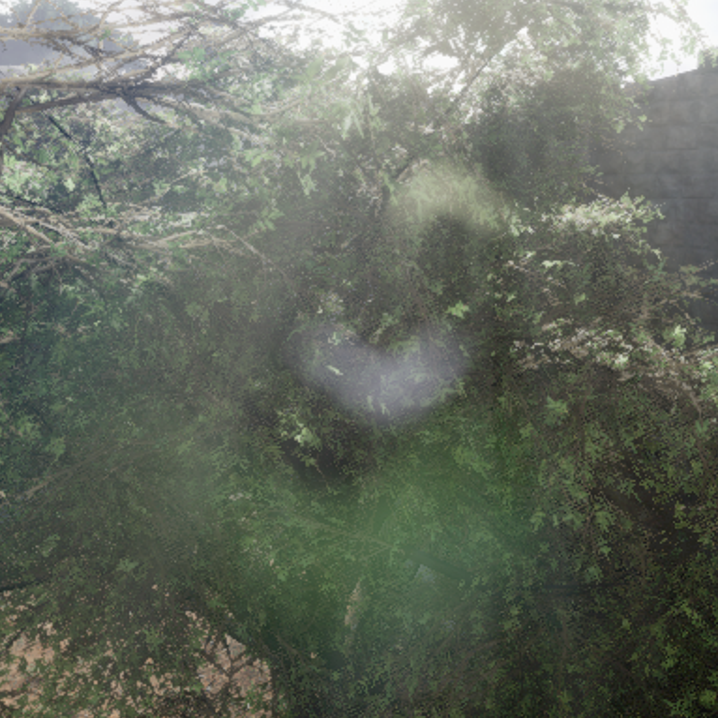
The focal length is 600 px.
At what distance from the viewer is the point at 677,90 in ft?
34.5

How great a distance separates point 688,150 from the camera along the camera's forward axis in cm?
1055

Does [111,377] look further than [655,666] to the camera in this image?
No

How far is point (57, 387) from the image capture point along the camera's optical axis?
11.5 feet

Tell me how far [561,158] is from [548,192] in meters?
0.31

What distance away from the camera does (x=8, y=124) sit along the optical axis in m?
1.78

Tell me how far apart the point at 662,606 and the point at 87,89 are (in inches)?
210

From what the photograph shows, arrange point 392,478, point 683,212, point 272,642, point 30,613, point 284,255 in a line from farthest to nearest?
1. point 683,212
2. point 272,642
3. point 30,613
4. point 392,478
5. point 284,255

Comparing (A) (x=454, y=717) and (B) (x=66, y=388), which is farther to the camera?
(A) (x=454, y=717)

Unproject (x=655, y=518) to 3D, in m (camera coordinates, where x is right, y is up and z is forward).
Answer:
(6.06, -3.18, 12.26)

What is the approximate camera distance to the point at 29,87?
2.02 m

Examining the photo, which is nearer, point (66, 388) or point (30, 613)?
point (66, 388)

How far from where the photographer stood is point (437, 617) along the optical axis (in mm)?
5415

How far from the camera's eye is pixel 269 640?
642 centimetres

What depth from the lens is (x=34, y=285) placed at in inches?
92.5

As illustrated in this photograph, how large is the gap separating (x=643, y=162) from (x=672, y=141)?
0.66m

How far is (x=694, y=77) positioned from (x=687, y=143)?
1.24 metres

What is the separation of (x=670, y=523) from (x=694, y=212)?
620 cm

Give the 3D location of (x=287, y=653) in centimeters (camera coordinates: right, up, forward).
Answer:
(-63, -270, 620)

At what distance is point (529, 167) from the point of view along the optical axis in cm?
496

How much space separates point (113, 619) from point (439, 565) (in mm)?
2569

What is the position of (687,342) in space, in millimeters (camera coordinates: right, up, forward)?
(6407, 354, 11188)

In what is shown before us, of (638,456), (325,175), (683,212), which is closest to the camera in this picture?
(325,175)
